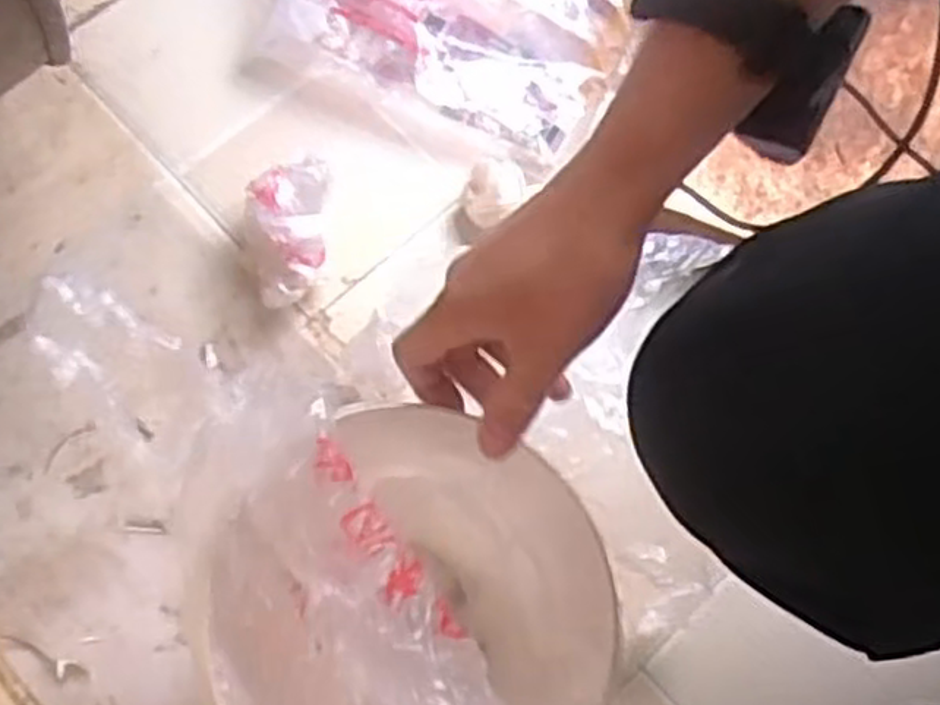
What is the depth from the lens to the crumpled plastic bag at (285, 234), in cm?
69.2
